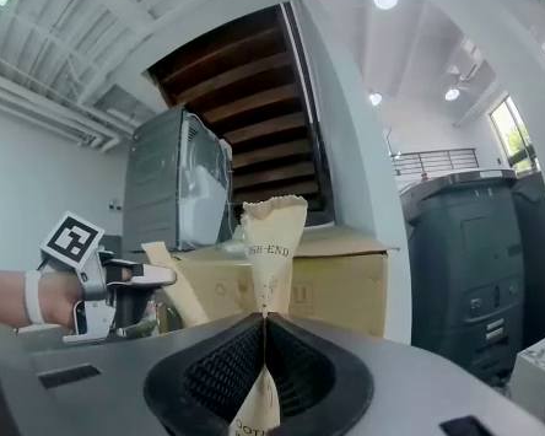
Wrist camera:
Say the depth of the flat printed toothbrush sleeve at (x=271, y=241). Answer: Approximately 11.8 cm.
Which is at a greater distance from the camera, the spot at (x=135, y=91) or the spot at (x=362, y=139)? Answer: The farther one is the spot at (x=135, y=91).
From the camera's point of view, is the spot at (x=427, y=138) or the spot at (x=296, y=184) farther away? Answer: The spot at (x=427, y=138), by depth.
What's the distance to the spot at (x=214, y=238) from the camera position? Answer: That's 100.8 cm.
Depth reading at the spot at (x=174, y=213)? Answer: Roughly 82.4 cm.
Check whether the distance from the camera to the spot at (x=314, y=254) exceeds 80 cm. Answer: no
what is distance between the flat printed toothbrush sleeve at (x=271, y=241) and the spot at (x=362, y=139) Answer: Looks like 62.4 cm.
